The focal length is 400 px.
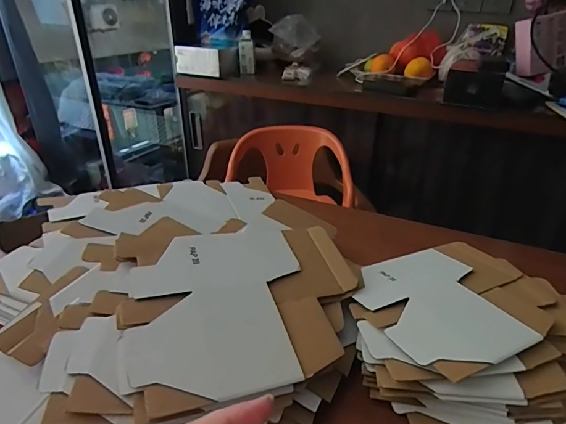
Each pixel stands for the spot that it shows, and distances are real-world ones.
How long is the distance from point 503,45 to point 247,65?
809 millimetres

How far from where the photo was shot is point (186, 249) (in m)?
0.45

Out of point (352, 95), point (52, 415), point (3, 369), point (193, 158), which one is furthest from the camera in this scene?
point (193, 158)

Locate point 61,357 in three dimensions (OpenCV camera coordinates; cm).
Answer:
(-18.9, 12.5, 35.1)

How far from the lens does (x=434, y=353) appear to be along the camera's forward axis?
1.231 ft

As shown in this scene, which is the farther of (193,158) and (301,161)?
(193,158)

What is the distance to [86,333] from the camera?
0.37 m

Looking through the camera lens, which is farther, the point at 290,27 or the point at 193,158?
the point at 193,158

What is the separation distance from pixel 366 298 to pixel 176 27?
1.21 meters

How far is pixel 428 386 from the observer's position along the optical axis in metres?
0.36

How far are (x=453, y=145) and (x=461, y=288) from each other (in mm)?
788

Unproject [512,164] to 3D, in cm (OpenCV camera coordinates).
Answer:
(62.9, -12.9, 106.4)

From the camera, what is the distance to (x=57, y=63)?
1.94 metres

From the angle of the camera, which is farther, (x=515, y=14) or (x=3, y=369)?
(x=515, y=14)

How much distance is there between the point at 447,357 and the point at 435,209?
38.03 inches

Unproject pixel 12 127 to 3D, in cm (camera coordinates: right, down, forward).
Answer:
(-117.3, -36.9, 179.1)

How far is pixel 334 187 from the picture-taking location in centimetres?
125.3

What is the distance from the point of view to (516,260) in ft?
2.16

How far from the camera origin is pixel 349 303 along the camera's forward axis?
45.6 centimetres

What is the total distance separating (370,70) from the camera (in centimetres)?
129.0

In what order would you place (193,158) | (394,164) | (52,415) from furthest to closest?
(193,158)
(394,164)
(52,415)

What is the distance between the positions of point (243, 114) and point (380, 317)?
112.1 cm

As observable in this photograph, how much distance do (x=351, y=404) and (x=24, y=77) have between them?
1.99 metres
